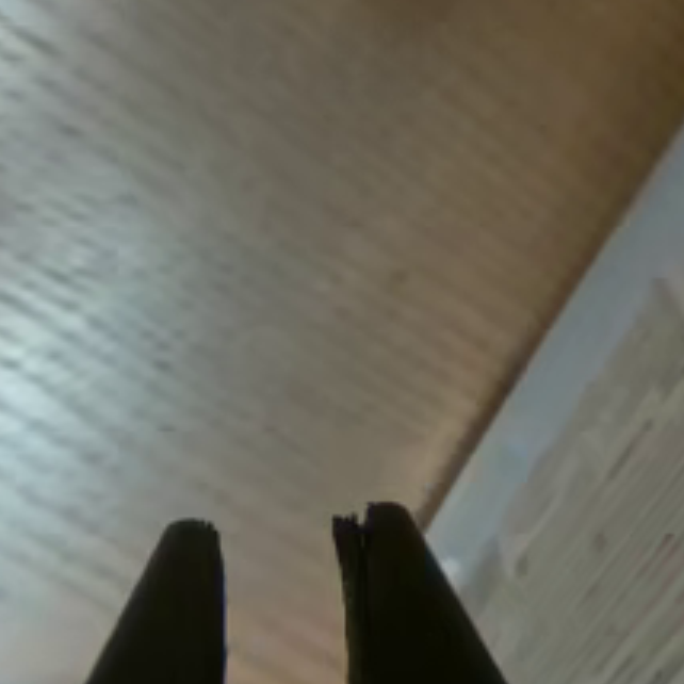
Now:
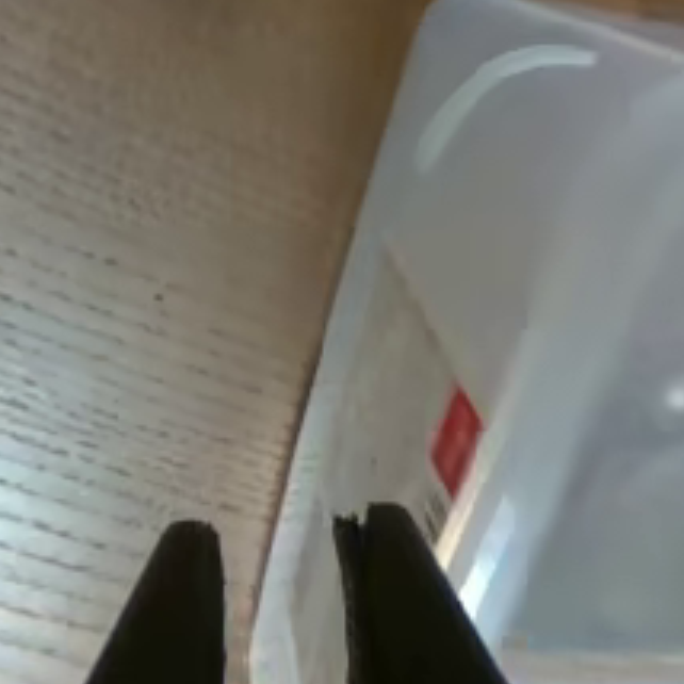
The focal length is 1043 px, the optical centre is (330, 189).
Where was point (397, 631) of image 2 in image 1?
on the gripper
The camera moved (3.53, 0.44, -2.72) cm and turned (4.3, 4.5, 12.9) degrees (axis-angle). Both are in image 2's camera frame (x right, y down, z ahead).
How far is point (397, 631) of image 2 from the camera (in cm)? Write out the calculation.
Same point in image 1: it moves with the camera, so can't triangulate
Depth ≈ 7.0 cm
